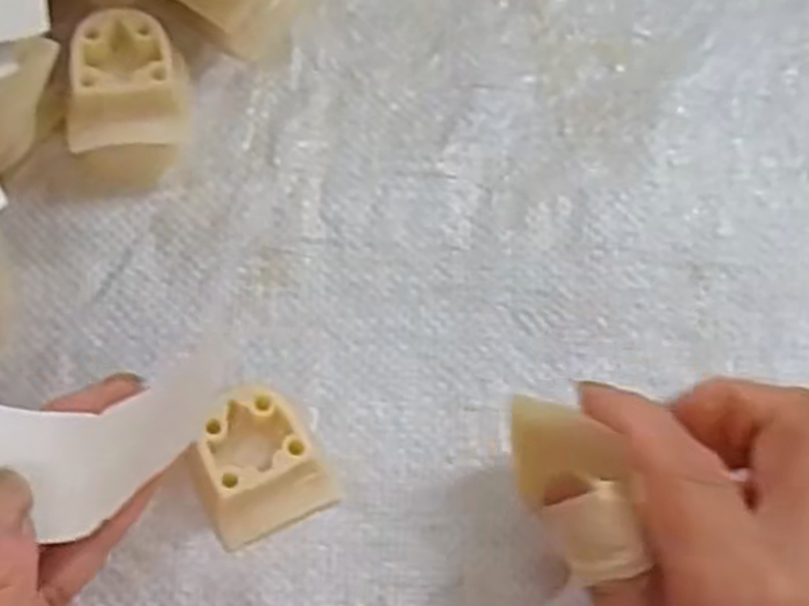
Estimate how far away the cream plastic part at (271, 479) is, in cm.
28.5
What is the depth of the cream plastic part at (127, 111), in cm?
30.8
